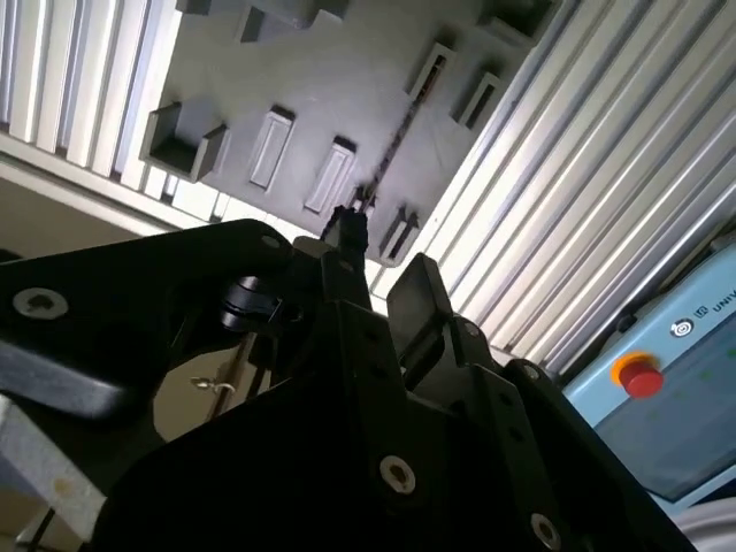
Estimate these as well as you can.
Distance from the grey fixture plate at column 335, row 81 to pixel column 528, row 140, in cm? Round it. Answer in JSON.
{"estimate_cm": 14}
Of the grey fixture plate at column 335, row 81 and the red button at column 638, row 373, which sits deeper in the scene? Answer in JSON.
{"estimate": "red button"}
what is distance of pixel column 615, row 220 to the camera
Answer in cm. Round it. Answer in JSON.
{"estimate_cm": 35}
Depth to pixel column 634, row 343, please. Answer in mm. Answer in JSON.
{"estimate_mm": 357}
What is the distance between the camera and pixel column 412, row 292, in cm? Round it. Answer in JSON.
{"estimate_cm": 14}
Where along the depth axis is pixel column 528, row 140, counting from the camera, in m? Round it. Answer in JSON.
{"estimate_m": 0.32}
